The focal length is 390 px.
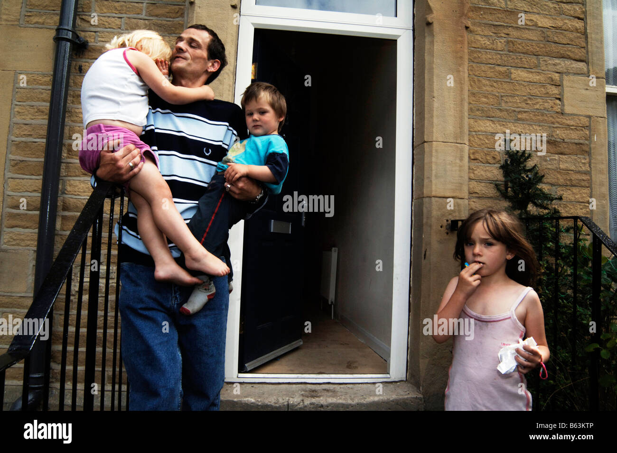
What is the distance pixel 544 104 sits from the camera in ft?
10.3

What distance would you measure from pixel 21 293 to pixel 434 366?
9.83ft

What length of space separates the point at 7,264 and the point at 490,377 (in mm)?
3170

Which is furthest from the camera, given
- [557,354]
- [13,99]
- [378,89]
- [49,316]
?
[378,89]

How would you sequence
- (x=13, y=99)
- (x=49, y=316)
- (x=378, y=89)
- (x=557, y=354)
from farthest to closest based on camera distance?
(x=378, y=89) → (x=13, y=99) → (x=557, y=354) → (x=49, y=316)

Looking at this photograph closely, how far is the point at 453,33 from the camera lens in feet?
9.74

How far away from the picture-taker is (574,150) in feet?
10.3

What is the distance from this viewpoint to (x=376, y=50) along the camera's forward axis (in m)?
4.12

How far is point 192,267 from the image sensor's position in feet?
4.41

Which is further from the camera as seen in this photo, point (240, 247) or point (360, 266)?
point (360, 266)

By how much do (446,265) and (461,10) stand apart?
6.47 feet

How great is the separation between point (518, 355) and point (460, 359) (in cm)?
29

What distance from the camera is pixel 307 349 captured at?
3.77 m

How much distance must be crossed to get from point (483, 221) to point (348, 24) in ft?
6.68

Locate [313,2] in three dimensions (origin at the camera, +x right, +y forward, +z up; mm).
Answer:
(43, 3074, 1789)

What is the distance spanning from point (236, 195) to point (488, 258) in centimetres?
123

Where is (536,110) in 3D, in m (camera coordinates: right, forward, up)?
(1.84, 3.12, 0.94)

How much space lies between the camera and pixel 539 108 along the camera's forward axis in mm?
3121

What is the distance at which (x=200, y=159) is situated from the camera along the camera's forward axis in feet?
4.70

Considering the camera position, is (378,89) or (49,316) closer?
(49,316)

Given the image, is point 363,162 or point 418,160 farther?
point 363,162

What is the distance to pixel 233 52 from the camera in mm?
2832
